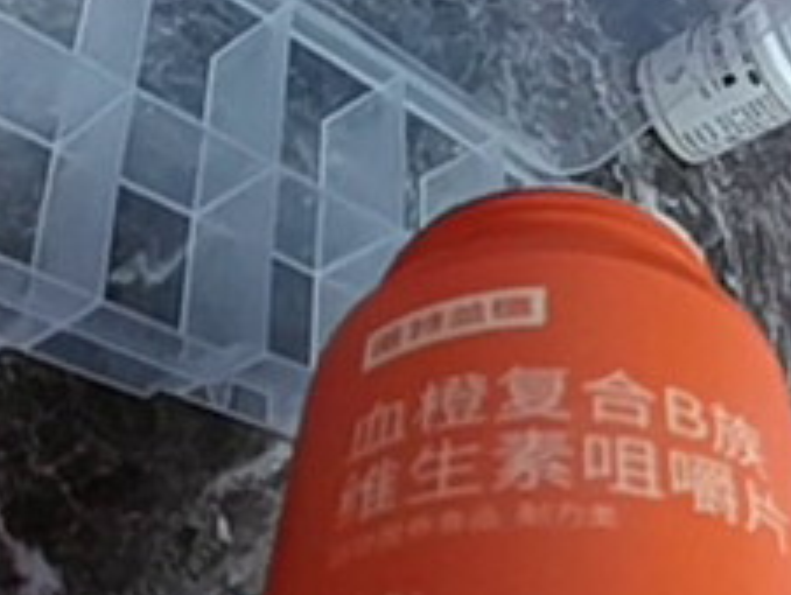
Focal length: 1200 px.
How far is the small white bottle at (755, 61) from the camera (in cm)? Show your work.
Physical size: about 2.9 cm
Edges: (734, 17), (784, 121)
Size in pixels = sqrt((784 - 734)^2 + (121 - 17)^2) = 115 px
Distance from the camera = focal length * physical size / size in pixels = 1200 * 2.9 / 115 = 30.3 cm
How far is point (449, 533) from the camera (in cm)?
8.6
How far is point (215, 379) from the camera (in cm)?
15.0
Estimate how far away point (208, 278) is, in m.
0.174
